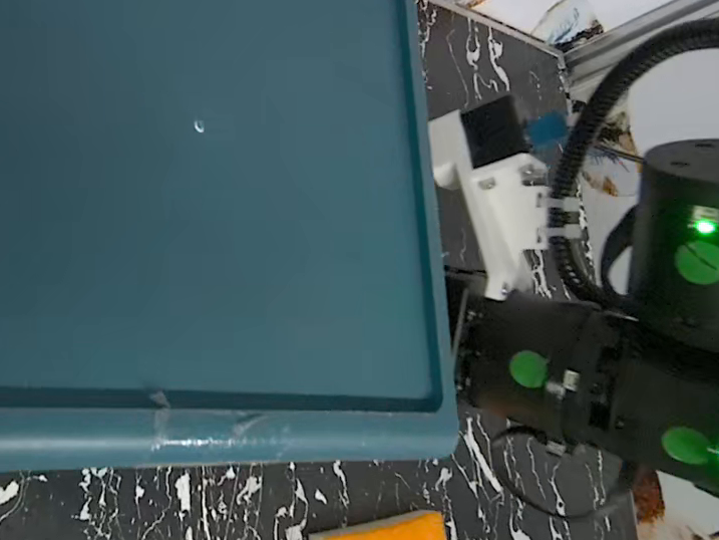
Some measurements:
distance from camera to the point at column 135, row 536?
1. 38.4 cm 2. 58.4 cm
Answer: 1
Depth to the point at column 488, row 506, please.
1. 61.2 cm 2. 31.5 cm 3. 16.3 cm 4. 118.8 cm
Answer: 1
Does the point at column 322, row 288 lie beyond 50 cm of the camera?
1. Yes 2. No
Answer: 2
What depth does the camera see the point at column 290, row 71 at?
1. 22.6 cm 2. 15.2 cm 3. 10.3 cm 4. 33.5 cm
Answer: 1
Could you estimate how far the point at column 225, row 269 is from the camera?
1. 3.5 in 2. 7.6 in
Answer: 2
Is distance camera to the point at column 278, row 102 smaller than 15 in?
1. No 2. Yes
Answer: 2
